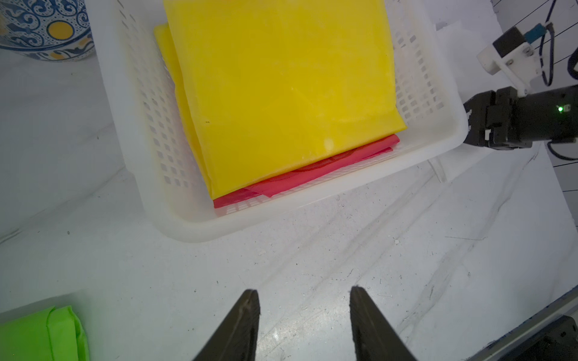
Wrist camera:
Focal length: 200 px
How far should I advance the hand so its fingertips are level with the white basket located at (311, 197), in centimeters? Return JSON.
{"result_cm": 9.2}
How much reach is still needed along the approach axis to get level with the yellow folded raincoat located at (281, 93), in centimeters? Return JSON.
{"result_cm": 16.5}
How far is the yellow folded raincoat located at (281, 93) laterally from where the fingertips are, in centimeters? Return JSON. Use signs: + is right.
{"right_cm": -1.4}
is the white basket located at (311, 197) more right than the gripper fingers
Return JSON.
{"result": true}
